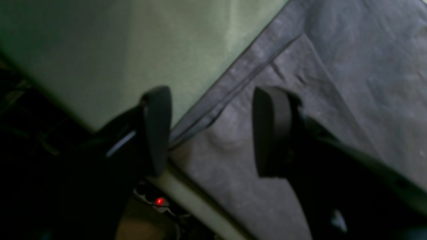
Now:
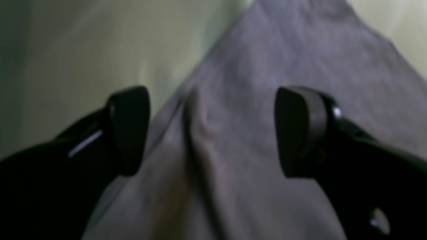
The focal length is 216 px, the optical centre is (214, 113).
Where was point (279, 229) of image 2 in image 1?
hidden
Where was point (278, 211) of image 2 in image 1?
hidden
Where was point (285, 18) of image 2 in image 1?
out of view
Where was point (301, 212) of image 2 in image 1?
hidden
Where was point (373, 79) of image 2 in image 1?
[425, 44]
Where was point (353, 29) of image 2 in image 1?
out of view
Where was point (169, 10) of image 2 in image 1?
out of view
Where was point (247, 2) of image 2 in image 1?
out of view
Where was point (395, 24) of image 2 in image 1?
out of view
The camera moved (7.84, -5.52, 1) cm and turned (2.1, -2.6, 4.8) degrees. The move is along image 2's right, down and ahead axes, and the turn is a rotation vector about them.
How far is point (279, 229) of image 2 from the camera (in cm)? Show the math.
Same point in image 1: hidden, so can't triangulate
Estimated depth ≈ 18.6 cm
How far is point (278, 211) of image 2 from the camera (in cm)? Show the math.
Same point in image 1: hidden, so can't triangulate
Estimated depth ≈ 18.6 cm
